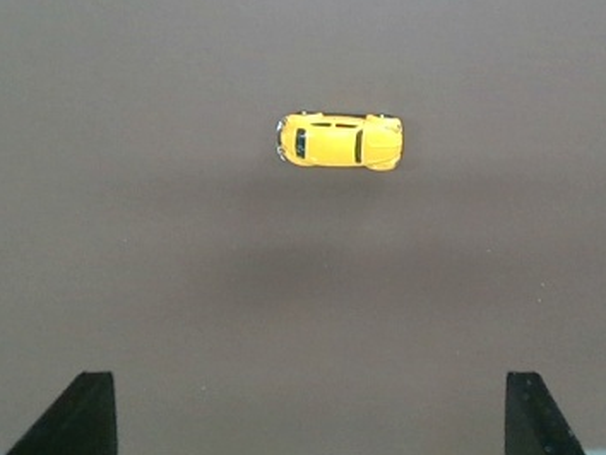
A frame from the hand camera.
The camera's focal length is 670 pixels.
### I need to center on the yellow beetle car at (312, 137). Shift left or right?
left

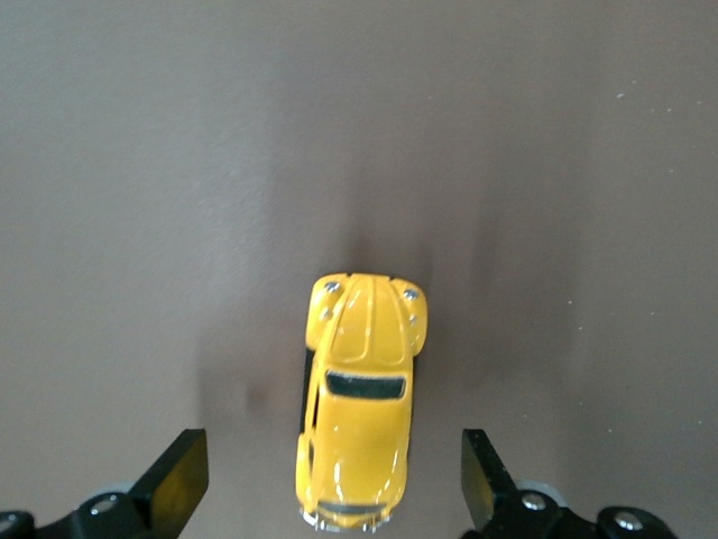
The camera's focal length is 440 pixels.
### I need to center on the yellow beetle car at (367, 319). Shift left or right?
right

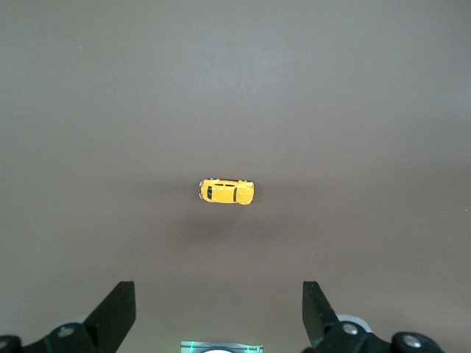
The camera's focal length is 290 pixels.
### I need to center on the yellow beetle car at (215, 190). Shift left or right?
left

